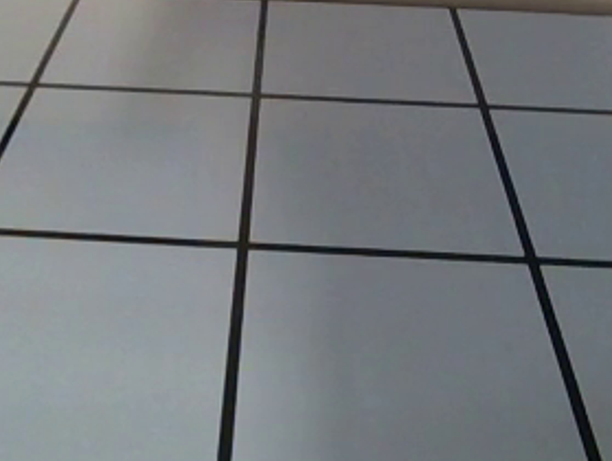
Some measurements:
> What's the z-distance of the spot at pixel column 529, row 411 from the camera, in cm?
The camera sees the spot at pixel column 529, row 411 at a depth of 25.5 cm.
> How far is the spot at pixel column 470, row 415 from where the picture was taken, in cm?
The camera sees the spot at pixel column 470, row 415 at a depth of 25.3 cm.
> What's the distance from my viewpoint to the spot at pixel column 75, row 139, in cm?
From the lens, the spot at pixel column 75, row 139 is about 34.5 cm away.
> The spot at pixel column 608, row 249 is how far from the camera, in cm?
The range from the camera to the spot at pixel column 608, row 249 is 31.2 cm.
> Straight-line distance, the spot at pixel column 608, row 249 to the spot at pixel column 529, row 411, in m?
Measured in 3D, the distance from the spot at pixel column 608, row 249 to the spot at pixel column 529, row 411 is 0.084 m.
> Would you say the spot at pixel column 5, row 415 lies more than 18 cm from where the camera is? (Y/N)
Y
